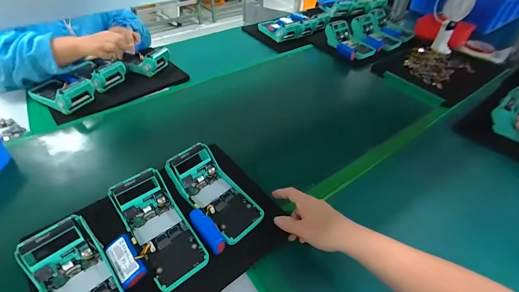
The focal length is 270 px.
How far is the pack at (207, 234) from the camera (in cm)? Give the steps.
Opposite edges: (192, 209), (223, 250)
Actual size ≈ 7.4 cm
Size in pixels = sqrt((223 - 192)^2 + (250 - 209)^2) = 51 px
Depth = focal length * actual size / size in pixels = 270 * 7.4 / 51 = 39.2 cm
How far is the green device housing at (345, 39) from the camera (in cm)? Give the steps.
Opposite edges: (327, 23), (364, 59)
Actual size ≈ 16.7 cm
Size in pixels = sqrt((364 - 327)^2 + (59 - 23)^2) = 52 px
Depth = focal length * actual size / size in pixels = 270 * 16.7 / 52 = 86.7 cm
